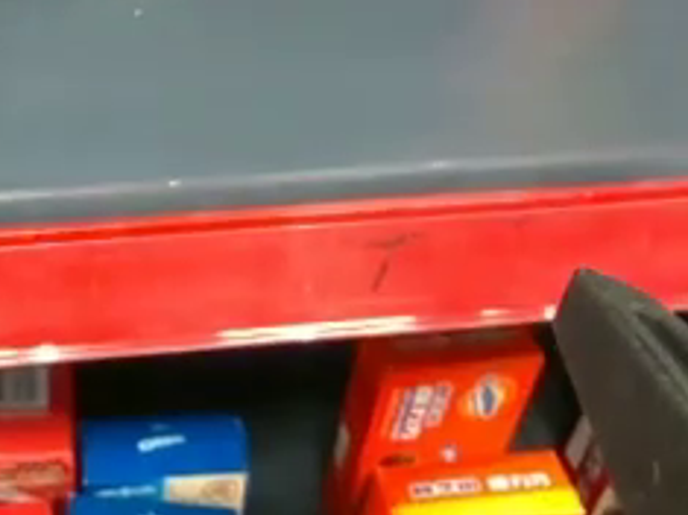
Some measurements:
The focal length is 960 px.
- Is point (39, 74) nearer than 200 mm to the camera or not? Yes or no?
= No
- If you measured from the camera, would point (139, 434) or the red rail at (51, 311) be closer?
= red rail at (51, 311)
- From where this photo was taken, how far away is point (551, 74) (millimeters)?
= 351
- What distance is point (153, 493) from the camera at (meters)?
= 0.515
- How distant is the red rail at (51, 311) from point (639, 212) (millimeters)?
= 175
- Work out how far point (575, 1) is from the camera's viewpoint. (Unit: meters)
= 0.395
